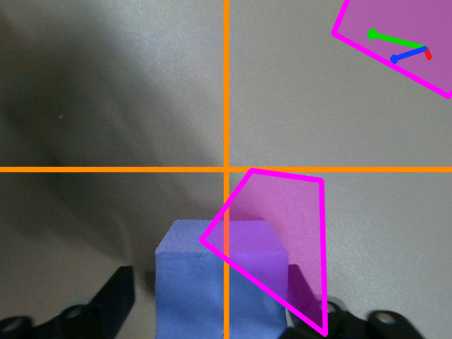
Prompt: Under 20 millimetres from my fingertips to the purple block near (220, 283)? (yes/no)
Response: no

